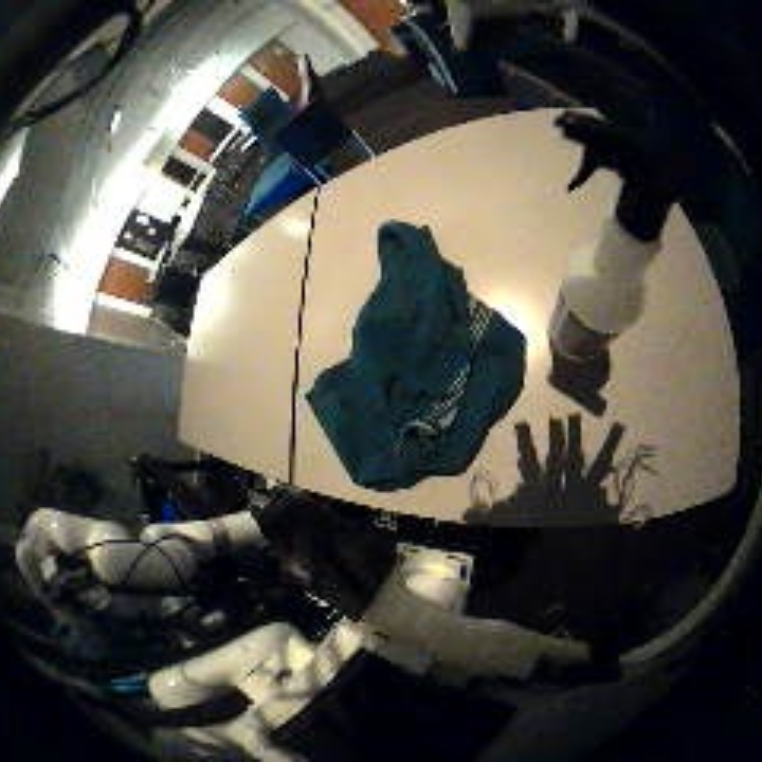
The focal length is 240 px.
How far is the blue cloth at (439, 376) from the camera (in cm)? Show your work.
Actual span ≈ 24.6 cm
Opposite edges: (352, 339), (510, 407)
Span in pixels = √((510 - 352)² + (407 - 339)²) = 172 px
Depth = focal length × actual span / span in pixels = 240 × 24.6 / 172 = 34.3 cm
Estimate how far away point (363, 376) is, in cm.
36.3
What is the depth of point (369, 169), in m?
0.53
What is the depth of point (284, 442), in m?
0.50
